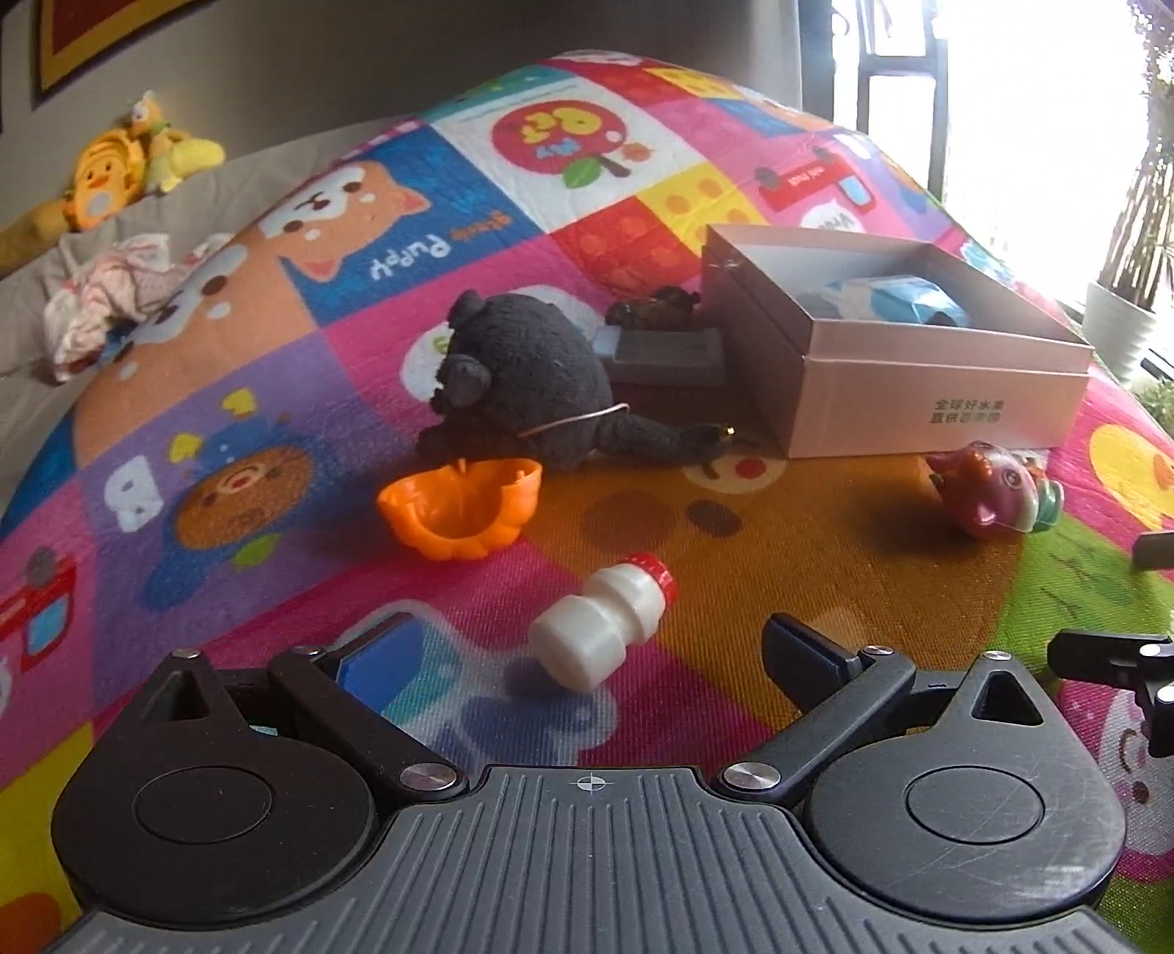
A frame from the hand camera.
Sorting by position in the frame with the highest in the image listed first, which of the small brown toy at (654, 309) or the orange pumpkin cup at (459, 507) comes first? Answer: the small brown toy
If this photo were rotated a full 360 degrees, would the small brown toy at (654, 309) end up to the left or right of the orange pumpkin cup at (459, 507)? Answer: right
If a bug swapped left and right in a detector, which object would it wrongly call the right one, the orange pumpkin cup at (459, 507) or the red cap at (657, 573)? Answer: the orange pumpkin cup
